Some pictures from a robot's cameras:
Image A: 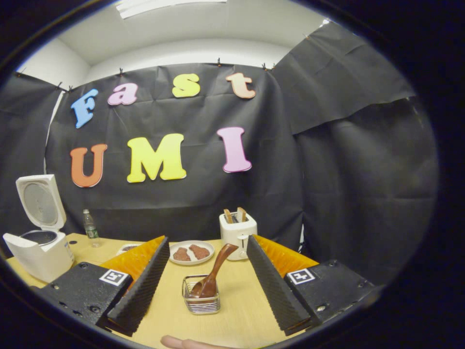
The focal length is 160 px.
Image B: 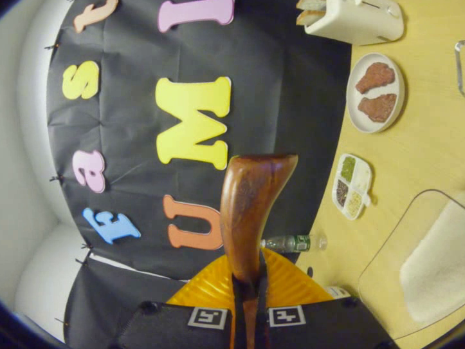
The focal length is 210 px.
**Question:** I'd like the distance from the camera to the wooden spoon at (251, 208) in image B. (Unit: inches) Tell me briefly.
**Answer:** Maybe 3.3 inches.

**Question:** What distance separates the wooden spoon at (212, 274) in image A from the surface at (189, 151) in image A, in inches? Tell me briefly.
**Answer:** 29.9 inches

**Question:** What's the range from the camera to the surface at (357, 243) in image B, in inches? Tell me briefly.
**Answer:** It's roughly 16.8 inches from the lens.

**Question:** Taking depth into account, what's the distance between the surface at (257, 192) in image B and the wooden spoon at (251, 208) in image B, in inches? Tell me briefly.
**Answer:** Straight line: 0.3 inches.

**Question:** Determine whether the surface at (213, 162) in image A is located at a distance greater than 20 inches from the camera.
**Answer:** Yes.

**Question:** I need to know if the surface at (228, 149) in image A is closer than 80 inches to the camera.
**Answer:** Yes.

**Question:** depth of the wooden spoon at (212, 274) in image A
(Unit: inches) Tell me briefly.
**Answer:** Close to 11.0 inches.

